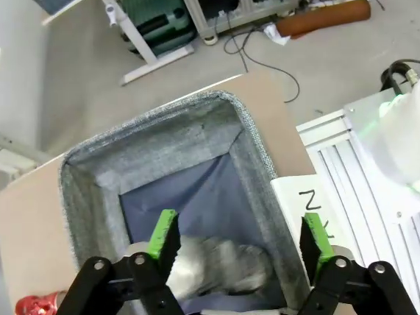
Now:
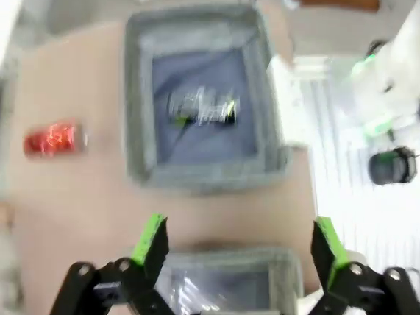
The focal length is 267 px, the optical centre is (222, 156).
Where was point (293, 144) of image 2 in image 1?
hidden
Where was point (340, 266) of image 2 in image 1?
on the gripper
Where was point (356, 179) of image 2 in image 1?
[414, 250]
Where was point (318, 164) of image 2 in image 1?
[367, 250]
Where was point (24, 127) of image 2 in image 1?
[16, 283]
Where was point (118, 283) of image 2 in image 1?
on the gripper
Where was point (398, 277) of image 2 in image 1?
on the gripper
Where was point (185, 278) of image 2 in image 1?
out of view
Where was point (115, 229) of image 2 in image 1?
out of view
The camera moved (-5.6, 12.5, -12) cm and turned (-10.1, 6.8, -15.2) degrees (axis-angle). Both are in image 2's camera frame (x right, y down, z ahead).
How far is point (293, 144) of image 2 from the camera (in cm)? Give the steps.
In image 1: hidden, so can't triangulate
Estimated depth ≈ 35.5 cm
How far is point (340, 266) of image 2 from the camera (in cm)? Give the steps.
In image 1: it moves with the camera, so can't triangulate
Estimated depth ≈ 9.5 cm
